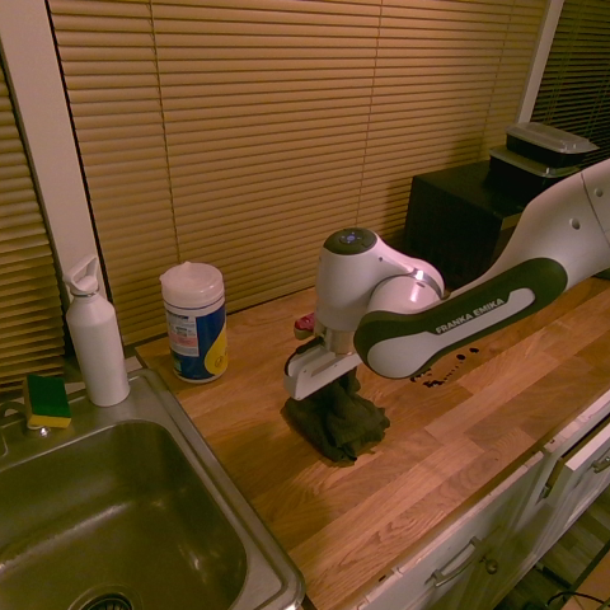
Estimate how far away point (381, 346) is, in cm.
60.5
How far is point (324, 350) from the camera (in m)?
0.759
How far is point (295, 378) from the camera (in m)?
0.754
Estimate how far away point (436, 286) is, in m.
0.674
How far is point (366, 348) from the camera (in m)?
0.618
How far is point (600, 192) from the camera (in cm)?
51.3
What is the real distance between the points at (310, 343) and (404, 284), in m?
0.175
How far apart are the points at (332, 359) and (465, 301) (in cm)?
27.9
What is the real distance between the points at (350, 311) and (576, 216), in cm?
30.6
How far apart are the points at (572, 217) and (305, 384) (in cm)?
43.1
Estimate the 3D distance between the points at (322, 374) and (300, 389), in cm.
4.1
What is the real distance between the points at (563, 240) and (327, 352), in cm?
36.7
